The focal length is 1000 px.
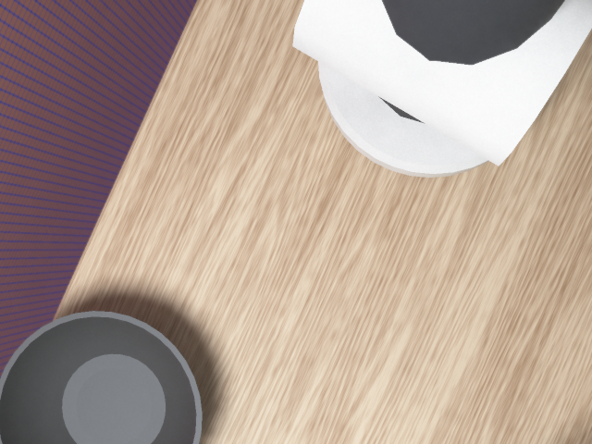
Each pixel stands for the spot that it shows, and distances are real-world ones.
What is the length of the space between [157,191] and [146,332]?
8.2 cm

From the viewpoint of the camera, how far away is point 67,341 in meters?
0.543

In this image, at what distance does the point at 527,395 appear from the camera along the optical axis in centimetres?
54.3

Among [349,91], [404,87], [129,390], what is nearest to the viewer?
[404,87]

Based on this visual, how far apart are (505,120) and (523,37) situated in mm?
38

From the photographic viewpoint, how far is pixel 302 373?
552mm

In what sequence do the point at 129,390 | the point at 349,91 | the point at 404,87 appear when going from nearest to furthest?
the point at 404,87 < the point at 349,91 < the point at 129,390

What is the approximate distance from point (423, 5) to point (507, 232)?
230mm

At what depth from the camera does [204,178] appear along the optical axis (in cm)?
55.8

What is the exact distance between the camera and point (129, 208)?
56.1 cm

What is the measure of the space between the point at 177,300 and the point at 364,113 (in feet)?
0.487

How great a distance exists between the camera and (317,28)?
15.60 inches

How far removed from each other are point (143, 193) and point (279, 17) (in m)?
0.125

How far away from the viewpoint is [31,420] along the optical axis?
54.4 cm

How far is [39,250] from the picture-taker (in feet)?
3.309

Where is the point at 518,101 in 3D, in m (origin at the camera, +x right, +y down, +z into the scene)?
(0.084, -0.046, 0.377)

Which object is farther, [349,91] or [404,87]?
[349,91]

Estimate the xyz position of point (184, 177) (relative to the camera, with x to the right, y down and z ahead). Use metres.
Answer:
(-0.062, -0.025, 0.559)

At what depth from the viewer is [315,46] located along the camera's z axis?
0.408 m

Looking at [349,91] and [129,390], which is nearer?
[349,91]

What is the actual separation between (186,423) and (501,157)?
236 mm

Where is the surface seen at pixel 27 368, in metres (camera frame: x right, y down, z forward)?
(-0.144, 0.079, 0.536)
